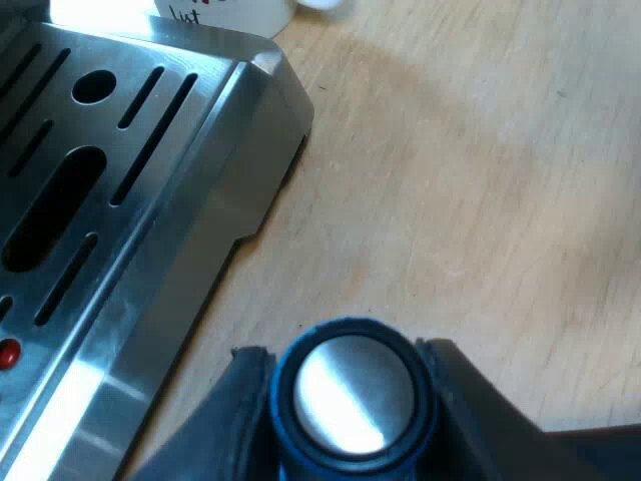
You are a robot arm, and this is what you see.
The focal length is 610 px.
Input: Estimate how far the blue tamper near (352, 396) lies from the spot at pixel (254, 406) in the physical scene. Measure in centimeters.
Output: Approx. 1.7 cm
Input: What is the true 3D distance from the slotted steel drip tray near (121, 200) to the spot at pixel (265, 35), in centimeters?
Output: Approx. 15.4 cm
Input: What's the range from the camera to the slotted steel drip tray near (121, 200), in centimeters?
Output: Approx. 22.2 cm
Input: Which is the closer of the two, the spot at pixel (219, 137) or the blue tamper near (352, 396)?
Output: The blue tamper near (352, 396)
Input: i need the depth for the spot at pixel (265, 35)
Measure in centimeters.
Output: Approx. 33.2 cm
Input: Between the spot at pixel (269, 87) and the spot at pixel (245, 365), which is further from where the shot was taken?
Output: The spot at pixel (269, 87)
